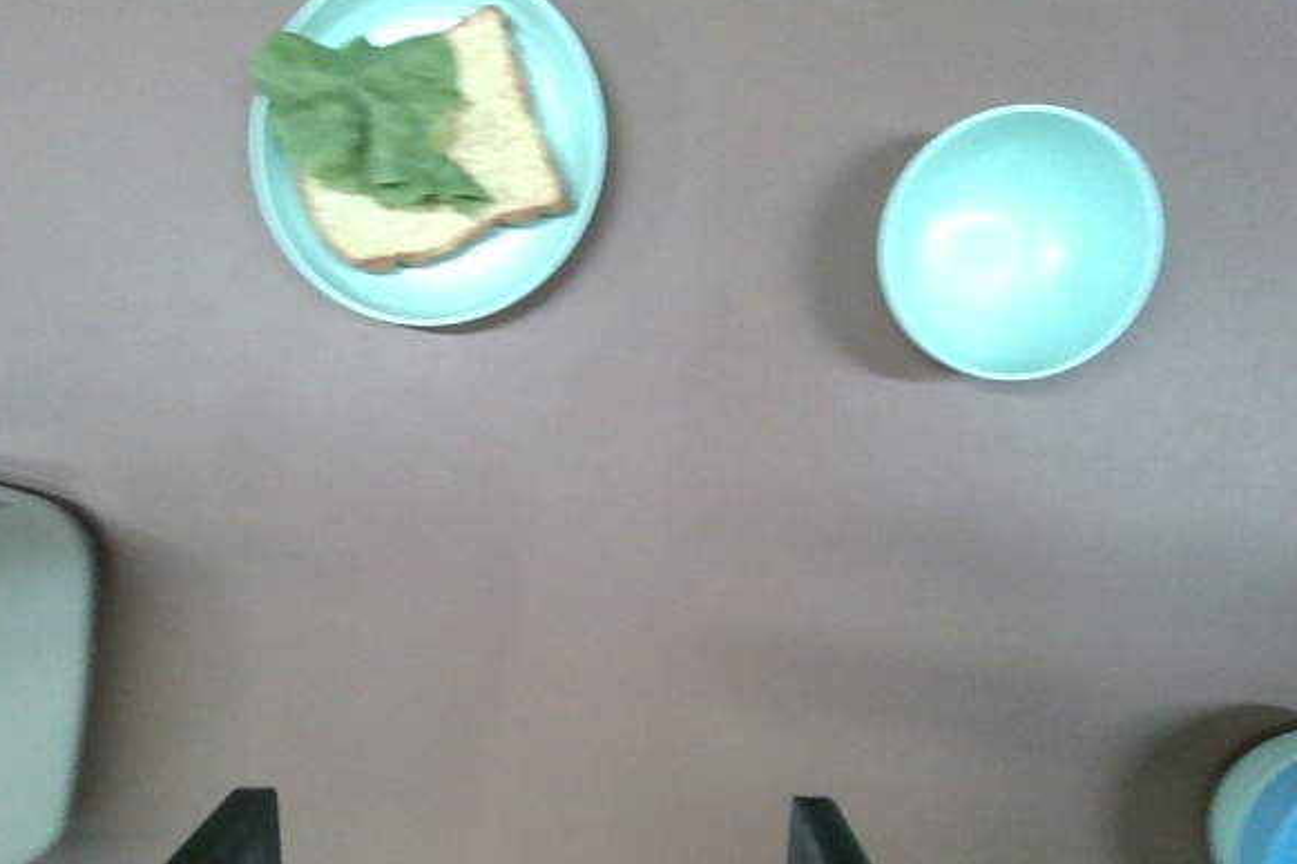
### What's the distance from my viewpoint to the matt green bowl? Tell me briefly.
47.2 cm.

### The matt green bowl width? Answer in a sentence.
It measures about 13.8 cm.

